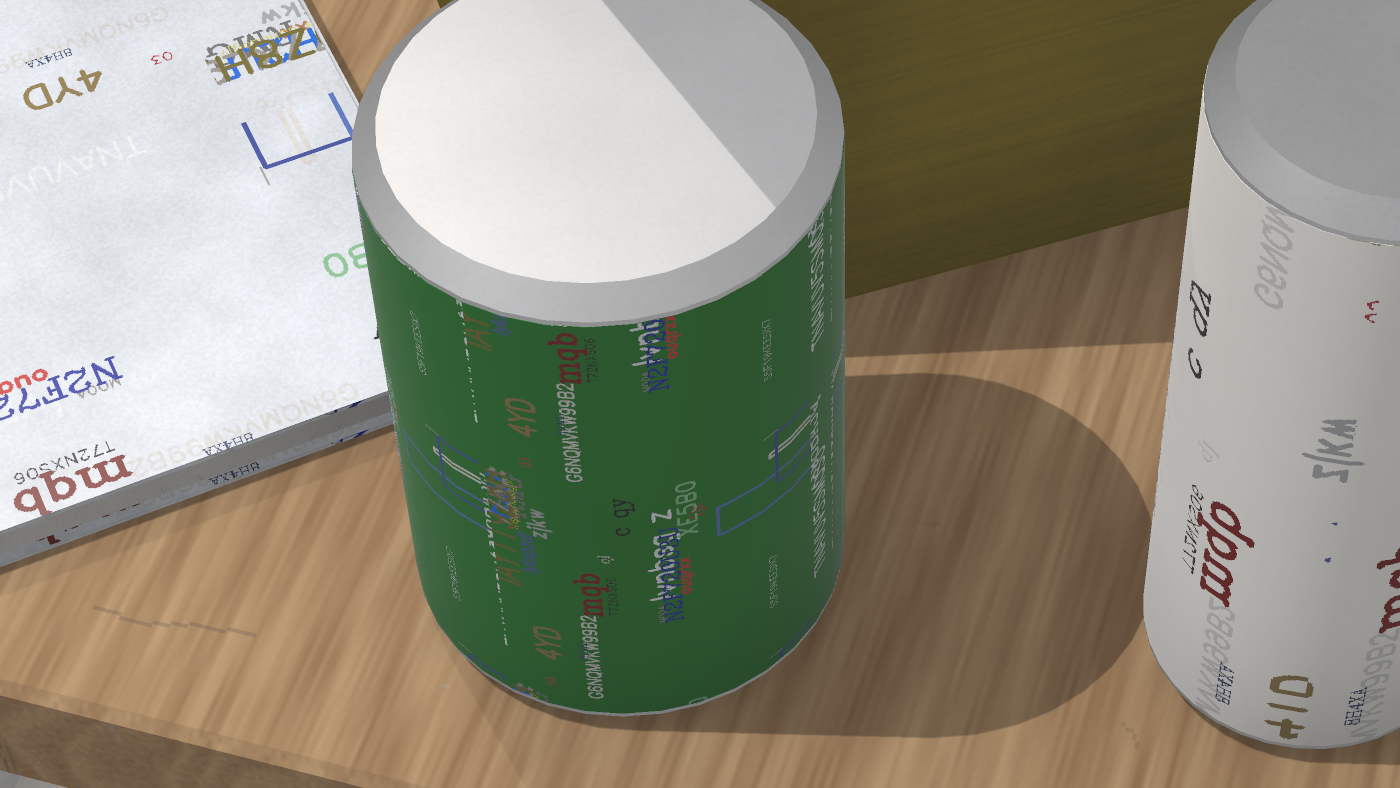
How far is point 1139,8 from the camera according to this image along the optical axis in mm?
597

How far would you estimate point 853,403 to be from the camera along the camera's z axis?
2.025ft

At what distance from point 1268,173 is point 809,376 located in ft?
0.290

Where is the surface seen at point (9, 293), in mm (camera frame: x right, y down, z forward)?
(-126, -18, 627)

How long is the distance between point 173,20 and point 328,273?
75 millimetres

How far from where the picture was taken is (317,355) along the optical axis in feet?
2.020

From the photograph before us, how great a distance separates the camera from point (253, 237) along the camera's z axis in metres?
0.634

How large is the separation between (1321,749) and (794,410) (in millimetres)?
111

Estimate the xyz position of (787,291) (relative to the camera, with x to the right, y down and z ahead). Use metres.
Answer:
(0.013, -0.015, 0.506)

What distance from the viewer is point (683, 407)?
0.511 metres

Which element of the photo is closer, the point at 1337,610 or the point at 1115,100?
the point at 1337,610

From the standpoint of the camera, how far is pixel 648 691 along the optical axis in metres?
0.566

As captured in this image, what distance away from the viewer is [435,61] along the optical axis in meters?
0.520

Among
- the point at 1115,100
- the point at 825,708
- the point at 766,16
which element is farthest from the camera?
the point at 1115,100

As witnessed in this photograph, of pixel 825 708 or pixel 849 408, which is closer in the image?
pixel 825 708

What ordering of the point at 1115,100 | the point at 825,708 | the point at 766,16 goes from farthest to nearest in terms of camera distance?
the point at 1115,100 → the point at 825,708 → the point at 766,16

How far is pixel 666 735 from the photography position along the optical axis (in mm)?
574

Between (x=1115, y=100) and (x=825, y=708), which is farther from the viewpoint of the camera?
(x=1115, y=100)

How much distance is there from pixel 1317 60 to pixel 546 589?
150 millimetres

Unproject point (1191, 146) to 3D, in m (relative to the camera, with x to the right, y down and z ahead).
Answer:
(0.090, -0.045, 0.631)

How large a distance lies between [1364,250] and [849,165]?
152 millimetres

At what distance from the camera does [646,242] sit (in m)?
0.496
